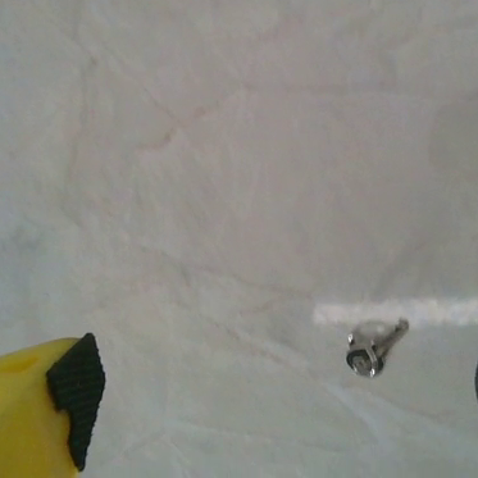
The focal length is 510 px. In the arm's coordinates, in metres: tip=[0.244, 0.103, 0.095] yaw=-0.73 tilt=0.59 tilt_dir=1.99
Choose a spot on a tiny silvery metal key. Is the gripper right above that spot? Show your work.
Tiny silvery metal key: pixel (370, 340)
Spot straight below the gripper: (424, 226)
Offset right in the image: about -0.018 m
Offset up in the image: about -0.049 m
Image right, in the arm's axes = (cos(yaw), sin(yaw)) = (cos(-0.73), sin(-0.73)) = (0.745, -0.667)
Image up, in the arm's axes = (-sin(yaw), cos(yaw)) = (0.667, 0.745)
Move = offset right * image right + offset up * image up = -0.018 * (0.745, -0.667) + (-0.049) * (0.667, 0.745) = (-0.046, -0.024) m
Target = tip + move = (0.244, 0.103) + (-0.046, -0.024) = (0.198, 0.079) m
Length of the move = sqrt((-0.046)^2 + (-0.024)^2) = 0.052 m
Lined up (within 0.02 m)? 0.052 >= 0.02, so no
